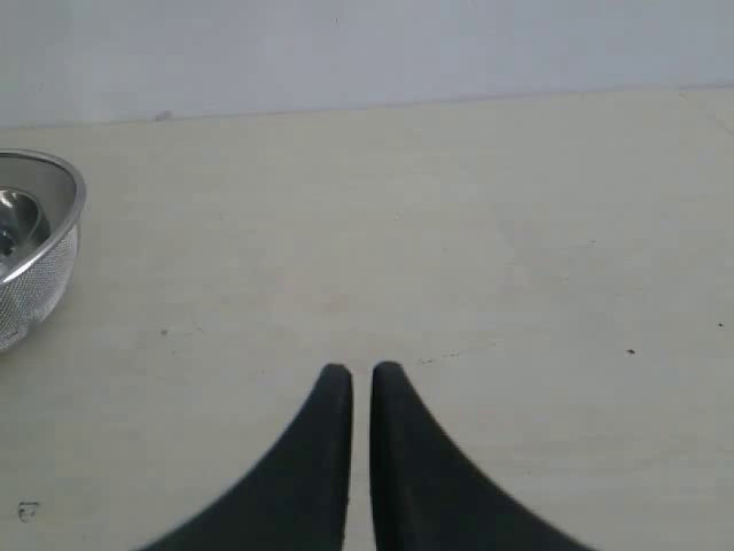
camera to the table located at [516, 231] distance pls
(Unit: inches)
Approximately 18.3 inches.
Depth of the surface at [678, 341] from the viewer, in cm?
Approximately 35.9 centimetres.
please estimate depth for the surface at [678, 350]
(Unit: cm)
Approximately 35.2 centimetres.
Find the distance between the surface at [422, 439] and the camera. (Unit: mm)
Approximately 86 millimetres.
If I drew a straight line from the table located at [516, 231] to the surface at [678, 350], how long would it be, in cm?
Approximately 15.3 centimetres.
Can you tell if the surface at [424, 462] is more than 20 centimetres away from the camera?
No.
